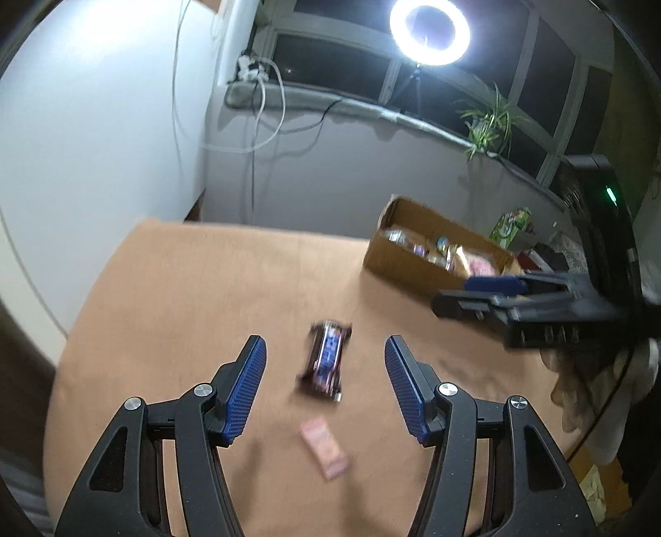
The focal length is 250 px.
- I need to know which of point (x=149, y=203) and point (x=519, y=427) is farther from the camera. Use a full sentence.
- Comparing point (x=519, y=427) and point (x=149, y=203), the more distant object is point (x=149, y=203).
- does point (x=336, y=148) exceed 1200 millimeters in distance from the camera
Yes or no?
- No
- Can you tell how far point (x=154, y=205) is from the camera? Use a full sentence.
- The range from the camera to point (x=154, y=205) is 374 millimeters.
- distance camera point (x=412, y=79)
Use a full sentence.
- The distance from the camera to point (x=412, y=79) is 580 millimeters.
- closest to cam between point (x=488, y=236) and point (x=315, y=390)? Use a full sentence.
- Between point (x=488, y=236) and point (x=315, y=390), the one more in the foreground is point (x=315, y=390).
